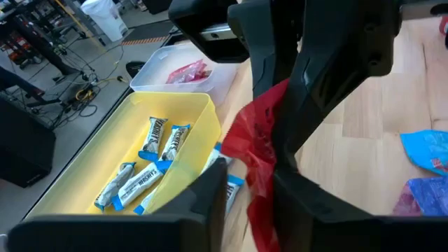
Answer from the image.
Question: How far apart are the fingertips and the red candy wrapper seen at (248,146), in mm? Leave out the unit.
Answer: 21

